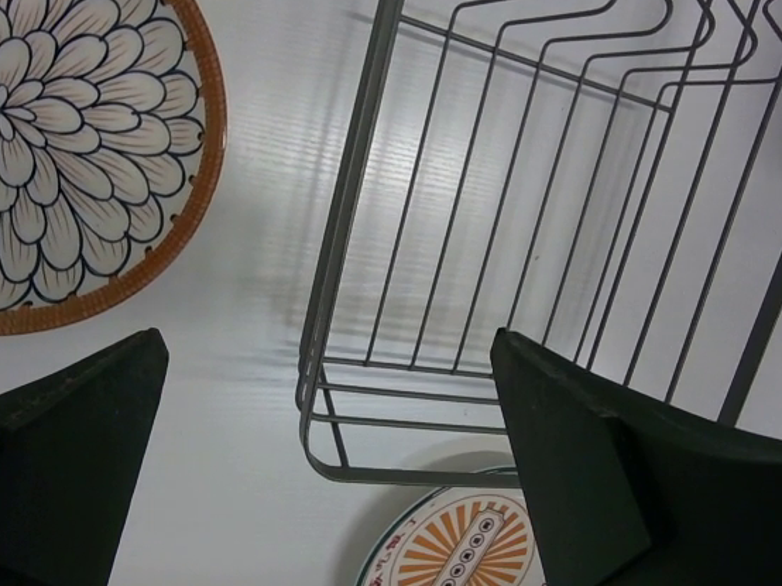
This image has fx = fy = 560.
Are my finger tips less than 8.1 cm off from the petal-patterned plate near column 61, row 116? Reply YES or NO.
NO
